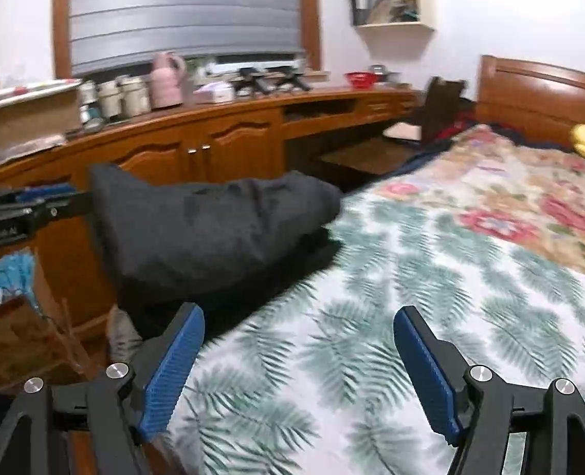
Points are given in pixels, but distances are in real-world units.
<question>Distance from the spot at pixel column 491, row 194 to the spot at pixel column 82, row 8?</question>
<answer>1747 mm</answer>
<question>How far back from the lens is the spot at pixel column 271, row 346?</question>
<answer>388 mm</answer>
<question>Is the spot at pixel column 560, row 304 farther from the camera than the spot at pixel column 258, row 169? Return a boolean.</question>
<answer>false</answer>
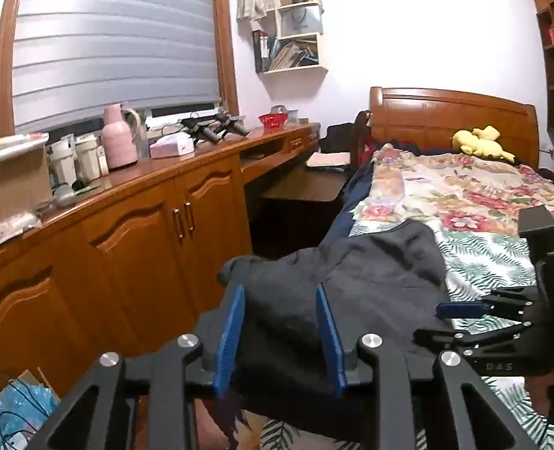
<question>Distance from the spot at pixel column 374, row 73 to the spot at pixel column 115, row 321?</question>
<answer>2230 mm</answer>
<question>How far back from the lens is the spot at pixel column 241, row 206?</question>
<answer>1153 mm</answer>
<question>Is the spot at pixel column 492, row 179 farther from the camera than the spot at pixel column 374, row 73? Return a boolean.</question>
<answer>false</answer>
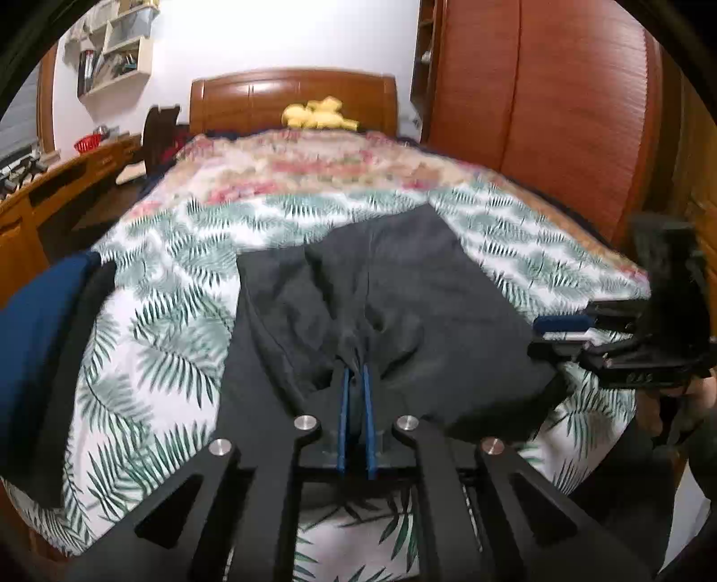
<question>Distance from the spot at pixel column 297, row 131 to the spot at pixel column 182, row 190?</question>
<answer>939 mm</answer>
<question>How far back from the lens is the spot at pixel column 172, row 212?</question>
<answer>548 mm</answer>
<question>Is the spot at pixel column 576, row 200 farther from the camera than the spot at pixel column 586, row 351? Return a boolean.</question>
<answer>true</answer>
